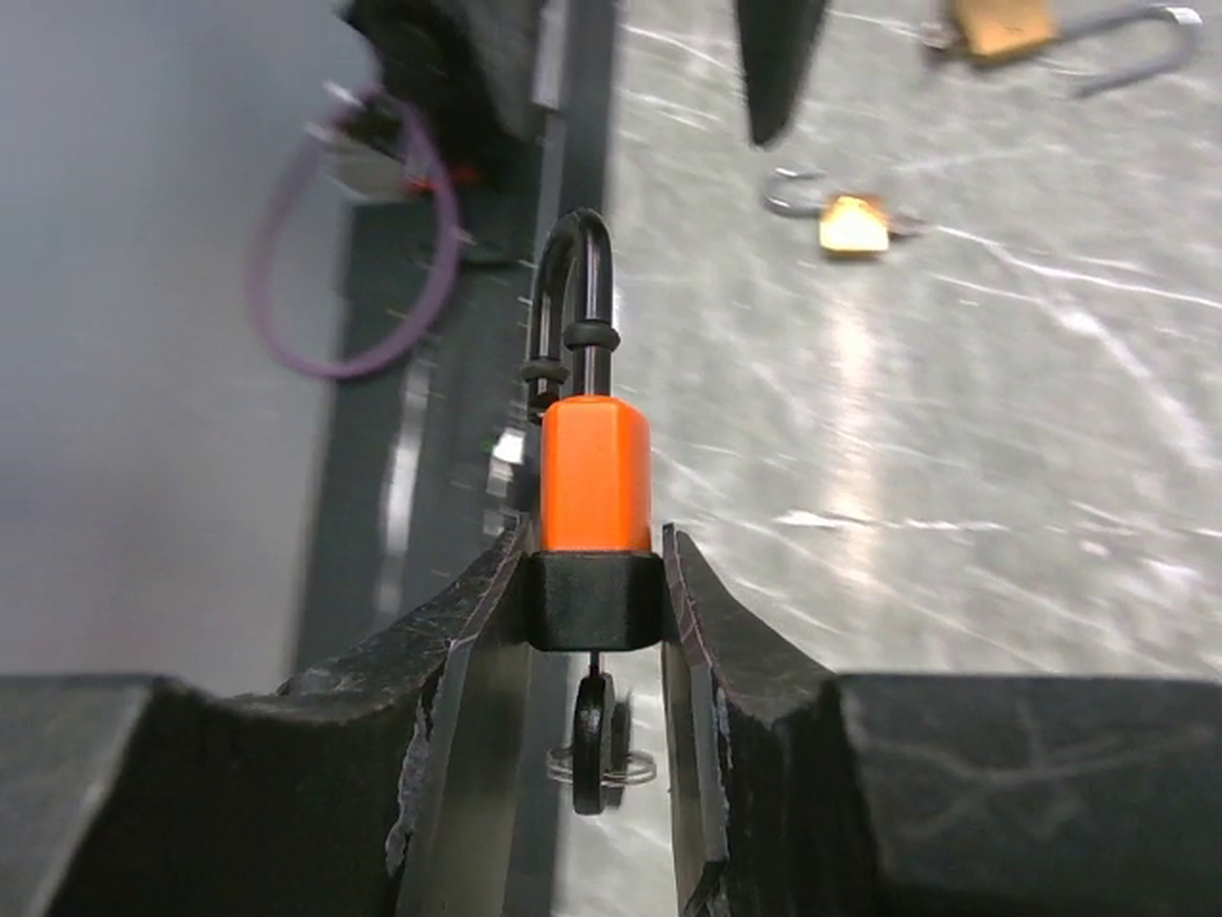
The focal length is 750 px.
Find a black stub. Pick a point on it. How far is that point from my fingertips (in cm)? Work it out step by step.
Where the fingertips would meet: pixel (598, 547), depth ≈ 14.9 cm
Black stub: pixel (596, 600), depth ≈ 11.9 cm
Ahead = object depth - fingertip depth = 11.9 - 14.9 = -3.0 cm
Right of the fingertips ≈ 0.1 cm
Down from the fingertips ≈ 0.5 cm
Straight-line distance = sqrt(ahead^2 + right^2 + down^2) = sqrt((-3.0)^2 + 0.1^2 + 0.5^2) = 3.0 cm
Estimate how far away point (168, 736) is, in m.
0.035
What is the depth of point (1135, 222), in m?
0.411
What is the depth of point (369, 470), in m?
0.425
